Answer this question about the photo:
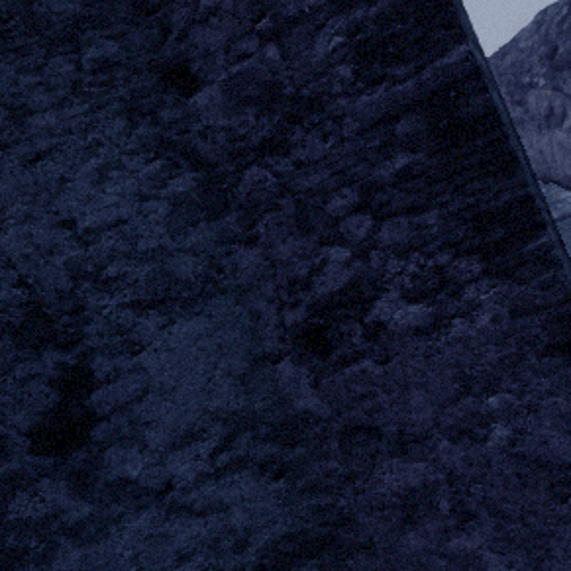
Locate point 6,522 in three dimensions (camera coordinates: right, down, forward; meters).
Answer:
(-1.33, 1.14, 2.97)

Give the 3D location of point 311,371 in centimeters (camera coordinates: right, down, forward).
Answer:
(13, 45, 323)

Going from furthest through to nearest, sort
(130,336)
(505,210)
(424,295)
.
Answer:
(130,336), (424,295), (505,210)

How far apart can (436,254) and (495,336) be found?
0.47 meters

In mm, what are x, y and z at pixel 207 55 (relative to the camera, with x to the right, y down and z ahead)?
(-398, -1162, 3288)

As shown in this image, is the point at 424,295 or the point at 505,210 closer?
the point at 505,210

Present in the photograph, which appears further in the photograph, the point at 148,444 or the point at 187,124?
the point at 187,124

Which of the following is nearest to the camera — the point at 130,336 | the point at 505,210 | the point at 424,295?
the point at 505,210

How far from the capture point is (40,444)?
9.99 feet

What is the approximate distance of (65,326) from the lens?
10.3 ft

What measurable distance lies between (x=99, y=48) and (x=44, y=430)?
6.43ft

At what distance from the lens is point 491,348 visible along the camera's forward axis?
9.39ft

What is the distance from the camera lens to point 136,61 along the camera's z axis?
336cm

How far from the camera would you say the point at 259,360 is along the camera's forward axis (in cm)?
330

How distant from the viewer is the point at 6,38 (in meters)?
3.24

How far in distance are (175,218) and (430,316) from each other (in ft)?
4.58

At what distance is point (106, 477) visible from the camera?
3.09 metres

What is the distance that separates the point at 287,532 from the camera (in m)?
3.23

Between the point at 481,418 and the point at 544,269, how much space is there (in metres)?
0.74

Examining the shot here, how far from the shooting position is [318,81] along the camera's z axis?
306cm

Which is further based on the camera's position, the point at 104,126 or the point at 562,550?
the point at 104,126

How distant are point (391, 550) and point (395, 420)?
0.70 metres

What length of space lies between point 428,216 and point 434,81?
0.59 meters
